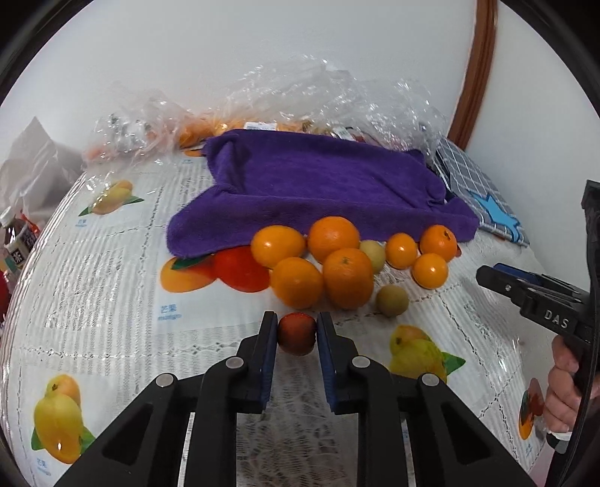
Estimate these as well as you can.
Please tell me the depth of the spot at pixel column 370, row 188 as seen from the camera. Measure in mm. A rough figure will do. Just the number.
297
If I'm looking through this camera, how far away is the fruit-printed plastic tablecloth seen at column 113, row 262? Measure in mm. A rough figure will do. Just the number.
149
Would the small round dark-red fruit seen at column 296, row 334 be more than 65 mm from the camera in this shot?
yes
